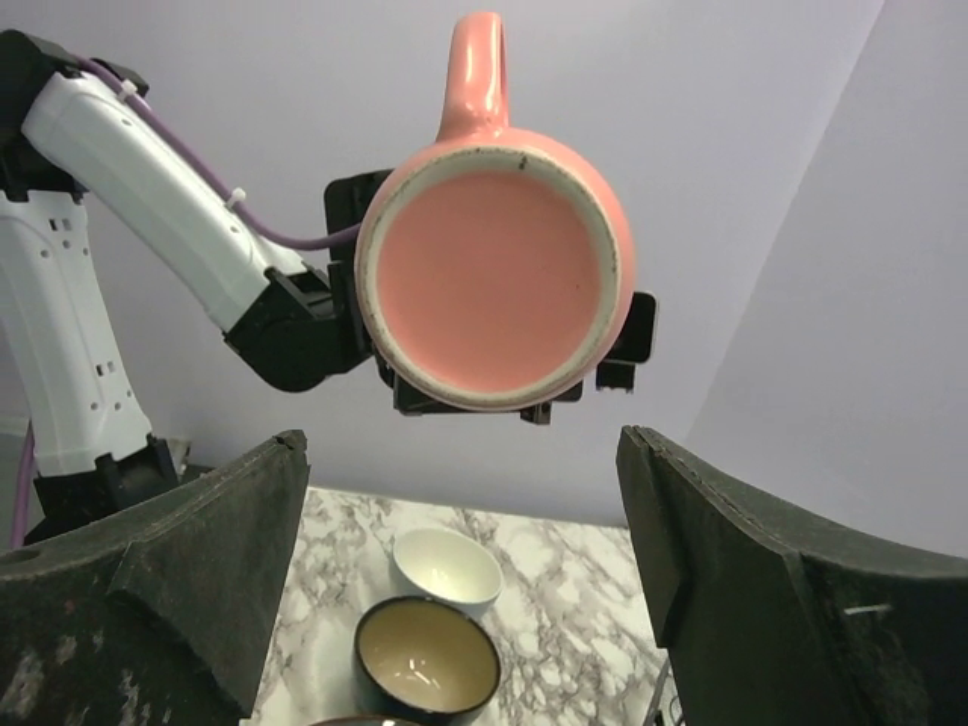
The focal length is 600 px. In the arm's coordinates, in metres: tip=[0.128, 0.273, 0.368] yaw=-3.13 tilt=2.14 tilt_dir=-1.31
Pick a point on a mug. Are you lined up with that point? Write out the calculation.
Mug: at (492, 273)
Going straight down, the gripper lands: below the image
Offset right in the image ≈ -0.008 m
Offset up in the image ≈ -0.010 m (measured parallel to the ground, though from here the point appears above the landing spot)
Image right, in the arm's axes = (cos(yaw), sin(yaw)) = (cos(-3.13), sin(-3.13)) = (-1.000, -0.012)
Image up, in the arm's axes = (-sin(yaw), cos(yaw)) = (0.012, -1.000)
Move = offset right × image right + offset up × image up = -0.008 × (-1.000, -0.012) + (-0.010) × (0.012, -1.000) = (0.008, 0.010) m
Goal = tip + move = (0.128, 0.273) + (0.008, 0.010) = (0.136, 0.283) m
Length of the move = √(0.008² + 0.010²) = 0.013 m
Lined up (within 0.02 m)? 0.013 < 0.02, so yes
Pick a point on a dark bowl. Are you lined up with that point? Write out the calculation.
Dark bowl: at (427, 658)
Going straight down, the gripper lands: below the image
Offset right in the image ≈ 0.065 m
Offset up in the image ≈ 0.299 m
Image right, in the arm's axes = (cos(yaw), sin(yaw)) = (cos(-3.13), sin(-3.13)) = (-1.000, -0.012)
Image up, in the arm's axes = (-sin(yaw), cos(yaw)) = (0.012, -1.000)
Move = offset right × image right + offset up × image up = 0.065 × (-1.000, -0.012) + 0.299 × (0.012, -1.000) = (-0.061, -0.300) m
Goal = tip + move = (0.128, 0.273) + (-0.061, -0.300) = (0.067, -0.027) m
Length of the move = √((-0.061)² + (-0.300)²) = 0.306 m
Lined up (within 0.02 m)? 0.306 ≥ 0.02, so no
